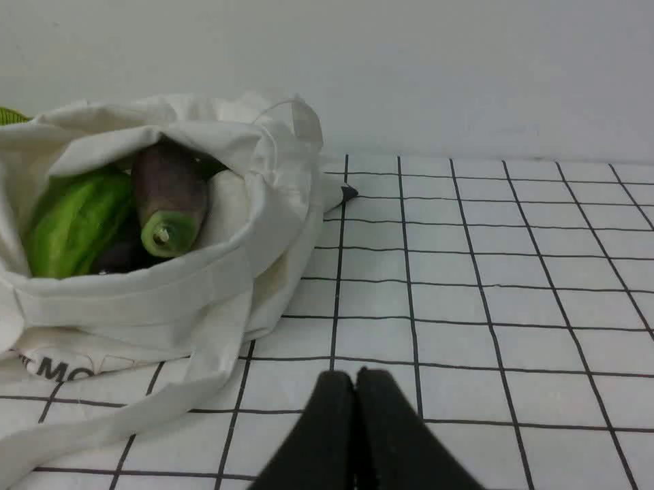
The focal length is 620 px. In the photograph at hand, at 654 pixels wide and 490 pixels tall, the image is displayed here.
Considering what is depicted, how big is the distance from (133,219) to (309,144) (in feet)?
0.439

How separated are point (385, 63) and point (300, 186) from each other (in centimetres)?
20.1

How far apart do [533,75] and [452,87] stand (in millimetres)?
70

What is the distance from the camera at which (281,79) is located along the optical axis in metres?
0.558

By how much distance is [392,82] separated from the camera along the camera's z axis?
0.551 meters

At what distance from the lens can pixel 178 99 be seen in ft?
1.472

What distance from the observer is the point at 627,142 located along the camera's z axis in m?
0.567

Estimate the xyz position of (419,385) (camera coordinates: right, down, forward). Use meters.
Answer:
(0.052, 0.078, 0.341)

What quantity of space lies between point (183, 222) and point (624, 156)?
43.4 centimetres

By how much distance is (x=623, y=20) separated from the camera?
1.659 feet

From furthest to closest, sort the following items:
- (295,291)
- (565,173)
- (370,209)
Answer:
1. (565,173)
2. (370,209)
3. (295,291)

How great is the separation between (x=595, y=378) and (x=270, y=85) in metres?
0.369

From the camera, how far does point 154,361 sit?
1.141 feet

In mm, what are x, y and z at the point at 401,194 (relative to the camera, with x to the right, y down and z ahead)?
(64, -43, 528)

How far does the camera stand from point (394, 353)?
0.362 metres

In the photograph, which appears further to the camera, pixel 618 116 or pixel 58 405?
pixel 618 116

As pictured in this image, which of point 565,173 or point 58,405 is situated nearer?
point 58,405

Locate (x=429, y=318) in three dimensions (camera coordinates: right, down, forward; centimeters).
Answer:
(6.5, 4.7, 39.0)

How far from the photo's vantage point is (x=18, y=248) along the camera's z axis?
13.67 inches

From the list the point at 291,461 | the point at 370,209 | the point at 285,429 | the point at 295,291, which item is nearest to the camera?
the point at 291,461

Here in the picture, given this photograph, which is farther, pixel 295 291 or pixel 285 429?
pixel 295 291

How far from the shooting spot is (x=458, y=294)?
0.410 m

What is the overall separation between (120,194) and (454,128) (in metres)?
0.306
